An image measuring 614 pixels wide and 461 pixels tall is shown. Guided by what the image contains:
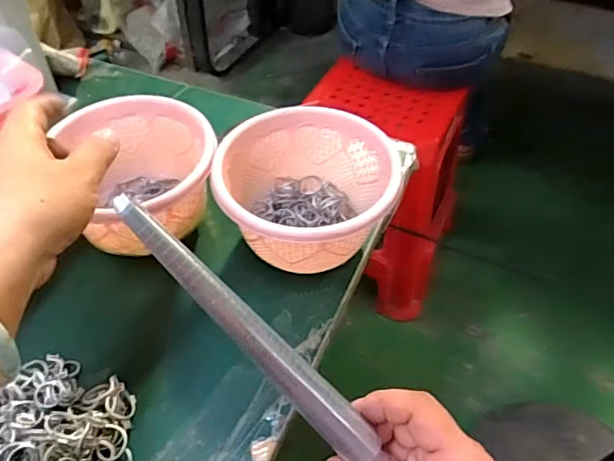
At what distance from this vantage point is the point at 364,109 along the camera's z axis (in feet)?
3.371

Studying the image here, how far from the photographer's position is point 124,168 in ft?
1.636

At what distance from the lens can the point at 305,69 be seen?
1882mm

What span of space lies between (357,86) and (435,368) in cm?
68.1

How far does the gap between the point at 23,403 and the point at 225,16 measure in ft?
5.952

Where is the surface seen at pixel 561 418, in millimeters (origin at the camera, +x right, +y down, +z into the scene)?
(490, 363, 1027)

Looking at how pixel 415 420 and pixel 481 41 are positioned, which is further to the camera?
pixel 481 41

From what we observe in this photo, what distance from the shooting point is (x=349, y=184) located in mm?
483

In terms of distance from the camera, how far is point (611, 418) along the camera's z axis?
109.8 cm

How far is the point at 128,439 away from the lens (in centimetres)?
35.4

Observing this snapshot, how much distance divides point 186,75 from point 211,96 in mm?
1392

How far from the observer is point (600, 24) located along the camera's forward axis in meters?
1.890

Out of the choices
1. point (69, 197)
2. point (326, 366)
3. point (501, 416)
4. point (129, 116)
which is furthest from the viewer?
point (326, 366)

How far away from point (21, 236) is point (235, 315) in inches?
4.22

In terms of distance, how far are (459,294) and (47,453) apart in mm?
1050

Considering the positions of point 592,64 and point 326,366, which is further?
point 592,64

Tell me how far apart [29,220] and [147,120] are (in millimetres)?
261

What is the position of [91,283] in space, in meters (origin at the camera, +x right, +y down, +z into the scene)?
(-0.198, 0.048, 0.462)

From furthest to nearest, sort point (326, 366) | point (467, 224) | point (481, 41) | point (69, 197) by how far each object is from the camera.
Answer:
point (467, 224) → point (326, 366) → point (481, 41) → point (69, 197)

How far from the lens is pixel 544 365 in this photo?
1231 mm

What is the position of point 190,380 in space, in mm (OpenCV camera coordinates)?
(-88, 114, 386)

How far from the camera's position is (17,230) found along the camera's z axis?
0.234 m
